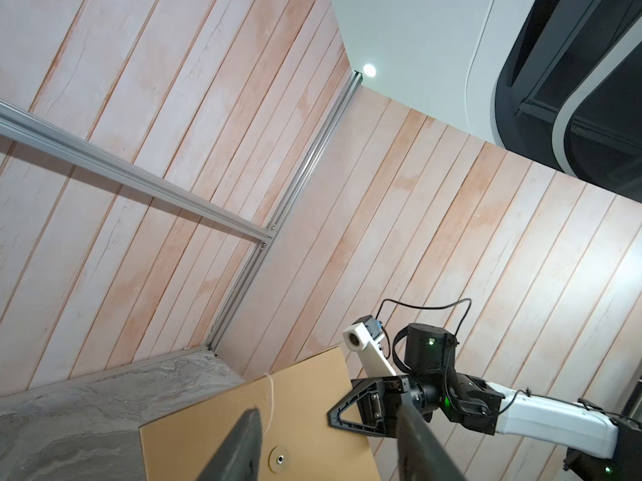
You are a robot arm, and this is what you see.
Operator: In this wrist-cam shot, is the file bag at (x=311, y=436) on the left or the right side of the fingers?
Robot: left
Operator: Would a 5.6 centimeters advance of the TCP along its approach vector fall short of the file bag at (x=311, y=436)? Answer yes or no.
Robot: yes
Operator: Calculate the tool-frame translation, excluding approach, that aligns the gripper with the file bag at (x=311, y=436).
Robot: left by 1.8 centimeters and down by 22.3 centimeters
